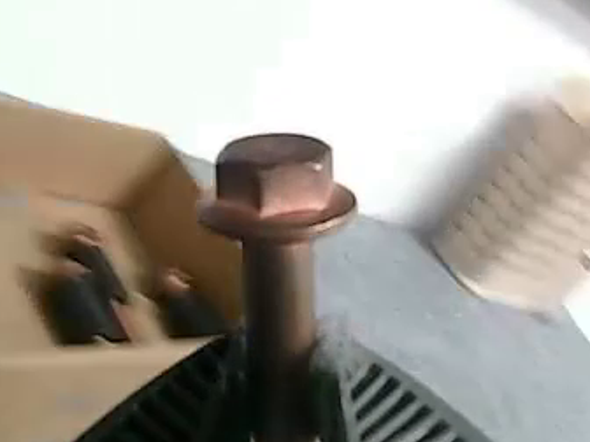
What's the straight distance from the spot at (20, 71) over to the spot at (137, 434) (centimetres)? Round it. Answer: 40 centimetres
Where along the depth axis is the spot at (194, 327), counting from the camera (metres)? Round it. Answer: 0.38 metres
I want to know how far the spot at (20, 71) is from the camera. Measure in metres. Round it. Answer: 0.47 metres
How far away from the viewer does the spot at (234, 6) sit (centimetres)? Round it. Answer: 49 centimetres
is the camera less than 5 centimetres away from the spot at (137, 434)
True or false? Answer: false
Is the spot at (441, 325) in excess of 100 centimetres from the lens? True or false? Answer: false
